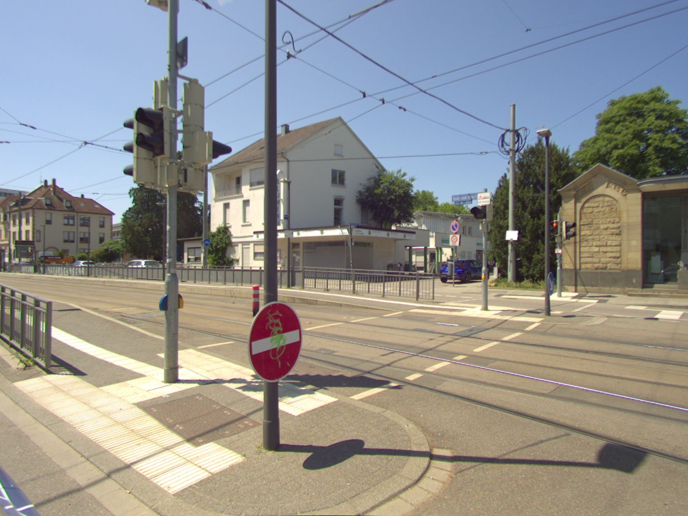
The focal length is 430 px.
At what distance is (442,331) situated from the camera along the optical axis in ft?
30.2

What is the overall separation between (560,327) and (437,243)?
36673mm

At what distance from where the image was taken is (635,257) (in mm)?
17713

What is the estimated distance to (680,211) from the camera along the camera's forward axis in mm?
20764

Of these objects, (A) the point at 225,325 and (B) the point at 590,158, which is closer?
(A) the point at 225,325

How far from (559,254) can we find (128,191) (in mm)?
55349

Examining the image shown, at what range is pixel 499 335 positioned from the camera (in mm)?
8699

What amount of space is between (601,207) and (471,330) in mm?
12969

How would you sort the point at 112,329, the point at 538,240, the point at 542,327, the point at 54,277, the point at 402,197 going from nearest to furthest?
the point at 112,329 < the point at 542,327 < the point at 538,240 < the point at 54,277 < the point at 402,197

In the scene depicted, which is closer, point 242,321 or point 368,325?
point 368,325

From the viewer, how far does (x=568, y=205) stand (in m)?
19.2

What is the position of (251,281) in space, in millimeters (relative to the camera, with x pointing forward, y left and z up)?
(20605, 4494, -1097)

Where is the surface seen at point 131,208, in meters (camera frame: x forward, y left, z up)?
(56.46, 28.41, 6.44)

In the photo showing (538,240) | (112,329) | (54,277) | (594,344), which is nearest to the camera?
(594,344)

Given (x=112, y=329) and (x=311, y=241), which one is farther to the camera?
(x=311, y=241)

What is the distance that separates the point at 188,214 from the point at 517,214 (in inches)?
1922

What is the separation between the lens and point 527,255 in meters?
21.4

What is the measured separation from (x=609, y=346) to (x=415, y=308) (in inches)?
236

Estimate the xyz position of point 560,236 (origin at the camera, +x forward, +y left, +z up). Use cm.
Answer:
(2068, -1024, 97)

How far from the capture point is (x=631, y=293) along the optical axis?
57.6ft

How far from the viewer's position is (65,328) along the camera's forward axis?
8.32m

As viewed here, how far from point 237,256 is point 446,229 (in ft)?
79.8

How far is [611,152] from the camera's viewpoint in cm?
3244
